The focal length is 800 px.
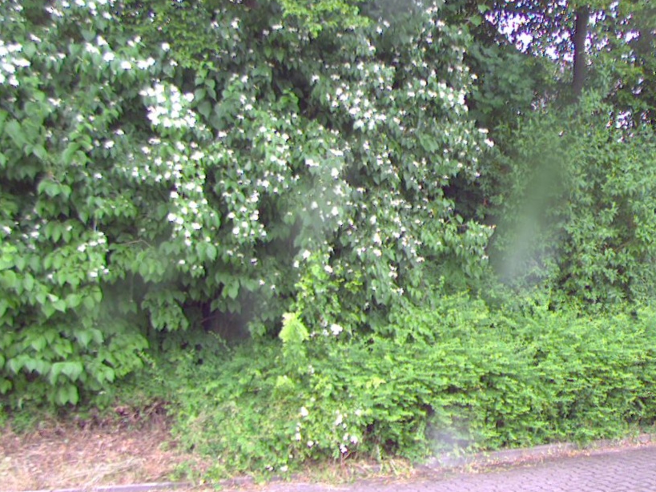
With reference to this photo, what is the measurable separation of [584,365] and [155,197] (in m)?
4.39

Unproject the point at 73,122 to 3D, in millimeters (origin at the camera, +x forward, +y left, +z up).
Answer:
(6467, 1974, 913)

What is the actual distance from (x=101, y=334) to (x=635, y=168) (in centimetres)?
619

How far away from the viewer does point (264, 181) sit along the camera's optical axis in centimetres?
666

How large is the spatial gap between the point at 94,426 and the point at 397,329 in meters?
2.82

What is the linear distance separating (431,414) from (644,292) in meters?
3.40

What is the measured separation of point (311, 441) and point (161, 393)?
5.03ft

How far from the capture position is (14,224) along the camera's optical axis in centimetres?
652

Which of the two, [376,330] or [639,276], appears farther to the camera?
[639,276]

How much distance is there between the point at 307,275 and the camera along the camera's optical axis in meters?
6.55

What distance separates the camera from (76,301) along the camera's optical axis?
6348 millimetres

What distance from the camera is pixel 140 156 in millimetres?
6754

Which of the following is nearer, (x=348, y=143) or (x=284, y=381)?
(x=284, y=381)

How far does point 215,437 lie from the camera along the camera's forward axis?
662 centimetres

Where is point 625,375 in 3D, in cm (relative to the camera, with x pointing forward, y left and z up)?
(799, -309, -128)

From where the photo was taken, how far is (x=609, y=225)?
9100 mm

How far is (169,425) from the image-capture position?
22.7ft

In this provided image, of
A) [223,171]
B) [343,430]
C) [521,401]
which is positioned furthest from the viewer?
[521,401]

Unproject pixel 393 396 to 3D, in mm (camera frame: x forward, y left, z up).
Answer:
(6955, -587, -1284)

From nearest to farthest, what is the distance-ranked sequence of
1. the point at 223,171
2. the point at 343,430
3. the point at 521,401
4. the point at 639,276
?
the point at 343,430 < the point at 223,171 < the point at 521,401 < the point at 639,276

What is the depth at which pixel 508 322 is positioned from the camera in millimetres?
8469

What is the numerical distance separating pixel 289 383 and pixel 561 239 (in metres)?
4.05

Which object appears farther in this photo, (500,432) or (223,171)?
(500,432)
